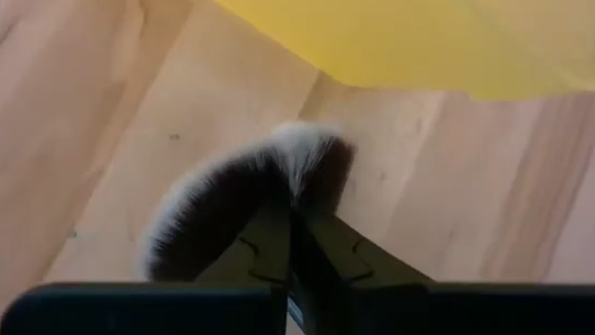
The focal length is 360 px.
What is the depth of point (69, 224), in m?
0.095
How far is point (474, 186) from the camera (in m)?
0.128
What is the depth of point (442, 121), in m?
0.123
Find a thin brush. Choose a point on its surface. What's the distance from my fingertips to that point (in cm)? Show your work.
Where the fingertips would meet: at (289, 206), depth ≈ 11.0 cm
Thin brush: at (289, 171), depth ≈ 10.2 cm
Forward = object depth - fingertip depth = 10.2 - 11.0 = -0.8 cm
Right of the fingertips ≈ -0.1 cm
Down from the fingertips ≈ -1.1 cm
Distance = sqrt(forward^2 + right^2 + down^2) = sqrt((-0.8)^2 + (-0.1)^2 + (-1.1)^2) = 1.4 cm
